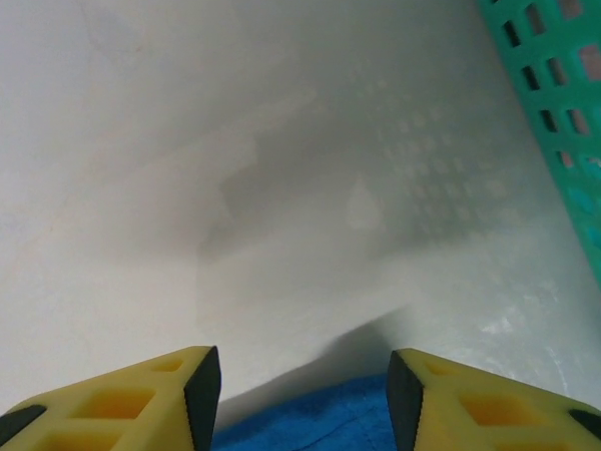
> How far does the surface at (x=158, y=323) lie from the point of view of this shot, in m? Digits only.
0.122
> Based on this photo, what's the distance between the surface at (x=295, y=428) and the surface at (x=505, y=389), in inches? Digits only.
3.0
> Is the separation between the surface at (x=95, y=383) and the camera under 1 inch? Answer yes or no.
No.
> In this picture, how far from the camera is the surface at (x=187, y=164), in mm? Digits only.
113
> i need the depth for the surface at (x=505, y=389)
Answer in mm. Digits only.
71
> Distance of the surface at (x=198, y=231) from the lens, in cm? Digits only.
11.7
